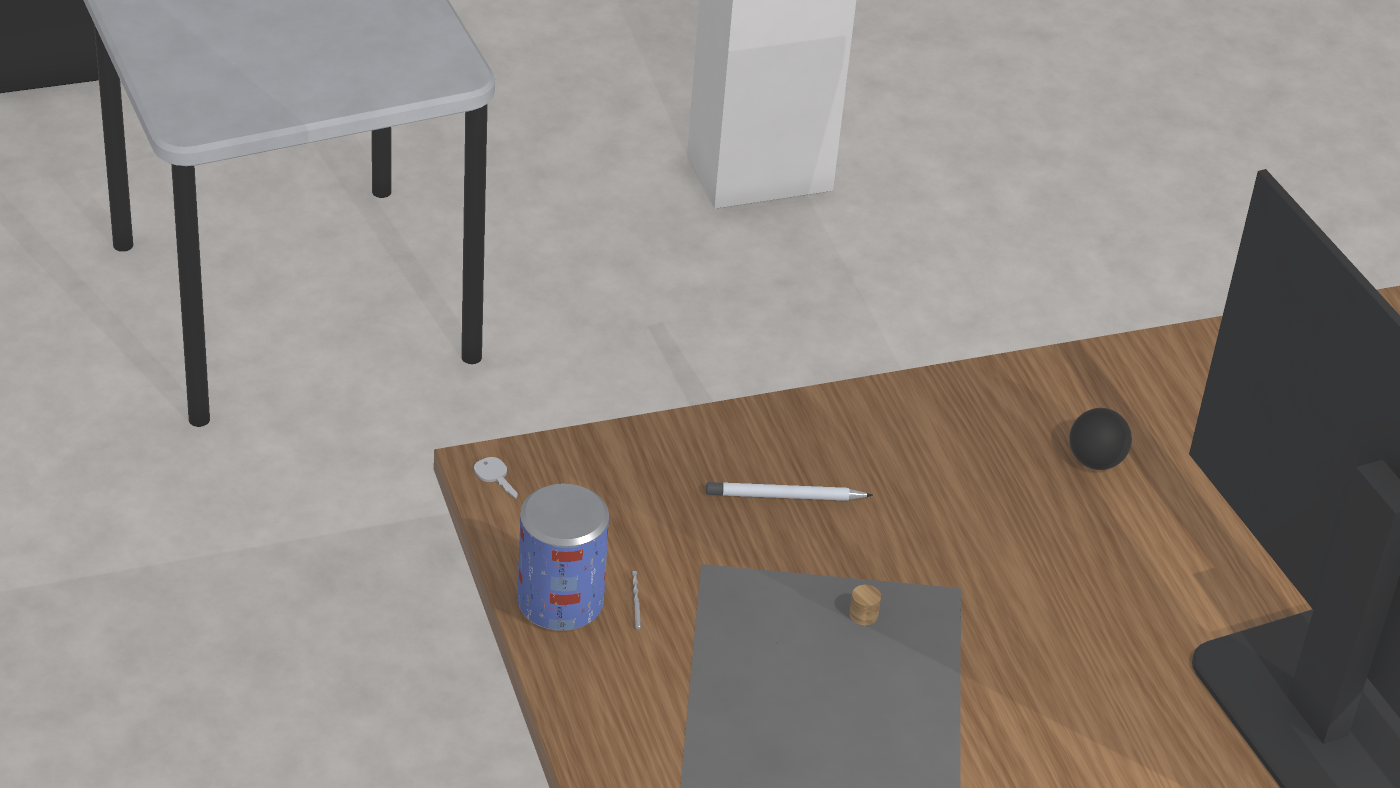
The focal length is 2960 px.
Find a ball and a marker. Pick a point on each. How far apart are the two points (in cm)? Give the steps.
Ball: at (1100, 438), depth ~ 267.7 cm
Marker: at (783, 491), depth ~ 265.3 cm
Offset across the image ~ 29.1 cm
Depth offset = 267.7 - 265.3 = 2.4 cm
Distance = sqrt(offset across the image**2 + depth offset**2) = sqrt(29.1**2 + 2.4**2) = 29.2 cm
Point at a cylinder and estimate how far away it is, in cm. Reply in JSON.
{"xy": [865, 604], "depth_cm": 253.5}
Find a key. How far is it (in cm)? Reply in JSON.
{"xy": [494, 473], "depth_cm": 265.5}
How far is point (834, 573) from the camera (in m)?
2.595
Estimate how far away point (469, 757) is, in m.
3.503
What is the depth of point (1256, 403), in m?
2.494
